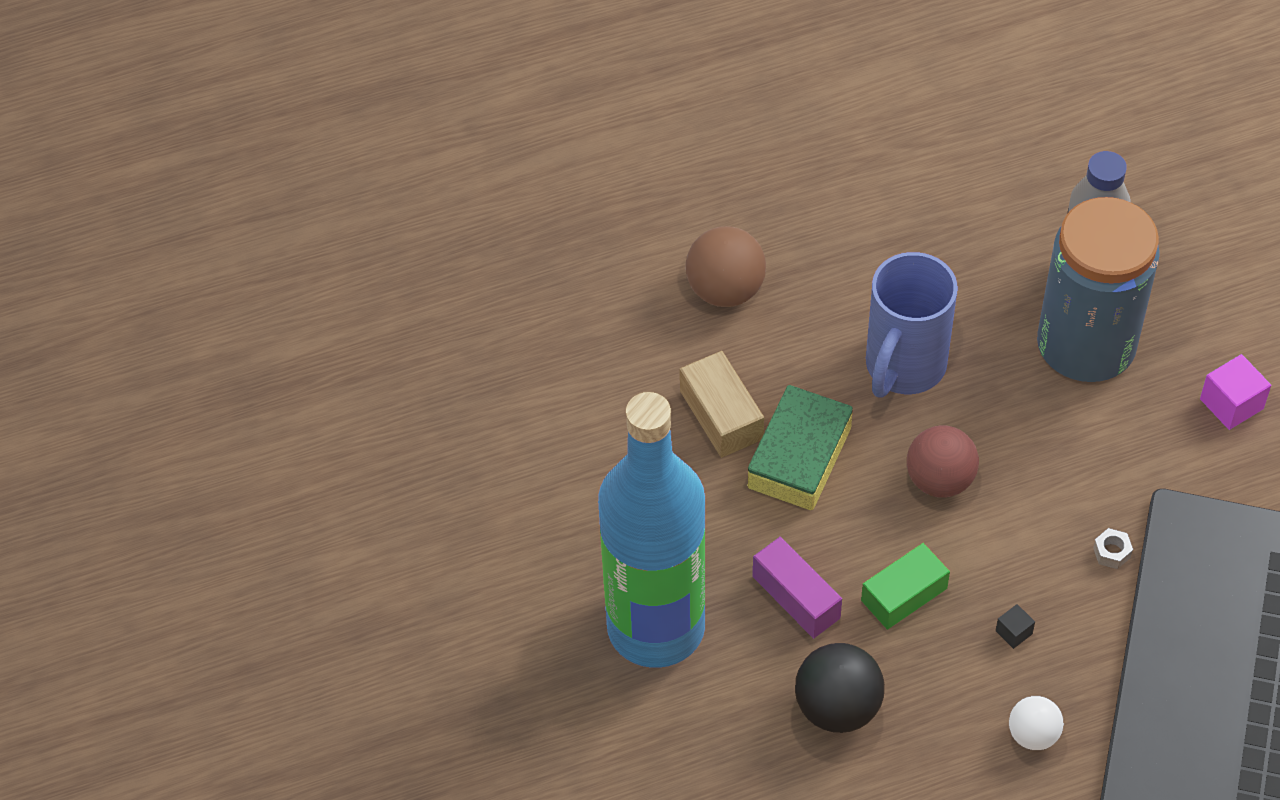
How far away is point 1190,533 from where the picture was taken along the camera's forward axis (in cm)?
202.4

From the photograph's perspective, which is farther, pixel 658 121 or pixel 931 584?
pixel 658 121

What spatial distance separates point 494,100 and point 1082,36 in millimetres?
528

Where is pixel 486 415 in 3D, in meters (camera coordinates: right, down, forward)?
(-0.125, 0.013, 2.114)

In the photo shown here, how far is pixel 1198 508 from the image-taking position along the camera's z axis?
80.18 inches

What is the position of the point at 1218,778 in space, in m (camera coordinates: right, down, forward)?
(0.425, 0.278, 1.910)

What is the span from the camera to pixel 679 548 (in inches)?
72.57

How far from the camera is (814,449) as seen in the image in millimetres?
2052

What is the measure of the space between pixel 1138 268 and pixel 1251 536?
22.8 centimetres

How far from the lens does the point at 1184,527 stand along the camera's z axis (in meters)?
2.027

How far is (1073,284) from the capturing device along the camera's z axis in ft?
6.618

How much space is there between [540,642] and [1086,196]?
56.1cm

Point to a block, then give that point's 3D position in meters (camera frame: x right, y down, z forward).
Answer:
(1015, 626), at (0.285, 0.172, 1.973)

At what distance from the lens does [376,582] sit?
203.0cm

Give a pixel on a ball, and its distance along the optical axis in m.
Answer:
[839,687], 1.901 m

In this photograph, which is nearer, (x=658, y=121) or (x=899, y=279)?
(x=899, y=279)

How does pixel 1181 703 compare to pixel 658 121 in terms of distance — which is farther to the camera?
pixel 658 121

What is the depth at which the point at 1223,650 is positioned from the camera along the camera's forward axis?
1.967 m

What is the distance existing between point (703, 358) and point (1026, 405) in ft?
0.870
